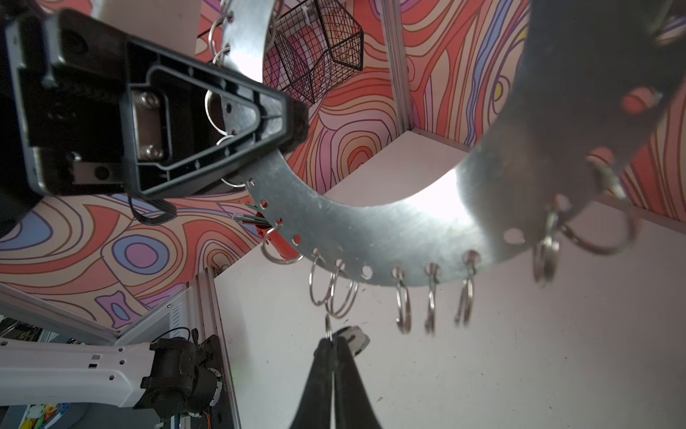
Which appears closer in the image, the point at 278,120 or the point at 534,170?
the point at 534,170

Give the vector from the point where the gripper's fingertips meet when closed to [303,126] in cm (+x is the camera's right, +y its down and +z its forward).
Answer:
(-1.3, -8.6, 0.9)

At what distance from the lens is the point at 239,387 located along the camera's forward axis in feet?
1.444

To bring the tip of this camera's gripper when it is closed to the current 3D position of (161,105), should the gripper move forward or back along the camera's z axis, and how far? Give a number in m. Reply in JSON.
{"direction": "forward", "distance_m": 0.018}

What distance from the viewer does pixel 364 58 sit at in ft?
2.085

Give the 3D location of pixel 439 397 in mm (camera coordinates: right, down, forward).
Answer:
(152, 240, 337)

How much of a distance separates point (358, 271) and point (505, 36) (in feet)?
1.897

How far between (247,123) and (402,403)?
1.320ft

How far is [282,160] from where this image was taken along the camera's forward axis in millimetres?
103

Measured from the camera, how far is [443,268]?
76 millimetres

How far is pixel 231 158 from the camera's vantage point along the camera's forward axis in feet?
0.341

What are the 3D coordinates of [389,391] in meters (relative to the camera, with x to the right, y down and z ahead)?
(0.087, 0.248, 0.359)

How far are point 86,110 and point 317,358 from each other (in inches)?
5.54

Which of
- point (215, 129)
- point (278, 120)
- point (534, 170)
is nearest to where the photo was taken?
point (534, 170)

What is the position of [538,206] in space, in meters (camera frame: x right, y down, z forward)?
(0.054, -0.002, 0.062)

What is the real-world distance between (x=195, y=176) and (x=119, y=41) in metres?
0.060

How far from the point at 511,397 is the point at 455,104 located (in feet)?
1.890

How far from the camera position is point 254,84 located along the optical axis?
0.097 metres

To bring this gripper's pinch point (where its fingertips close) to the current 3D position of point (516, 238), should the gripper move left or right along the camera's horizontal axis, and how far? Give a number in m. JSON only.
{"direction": "right", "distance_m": 0.050}

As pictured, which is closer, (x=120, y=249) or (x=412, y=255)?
(x=412, y=255)

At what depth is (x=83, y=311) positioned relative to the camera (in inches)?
22.12

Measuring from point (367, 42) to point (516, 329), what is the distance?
2.153ft

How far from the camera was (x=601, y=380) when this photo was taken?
295mm

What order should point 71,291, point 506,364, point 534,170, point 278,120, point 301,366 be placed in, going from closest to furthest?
point 534,170, point 278,120, point 506,364, point 301,366, point 71,291

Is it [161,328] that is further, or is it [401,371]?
[161,328]

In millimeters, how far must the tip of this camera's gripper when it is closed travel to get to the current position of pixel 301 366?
391

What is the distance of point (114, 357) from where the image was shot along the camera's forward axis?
0.326 metres
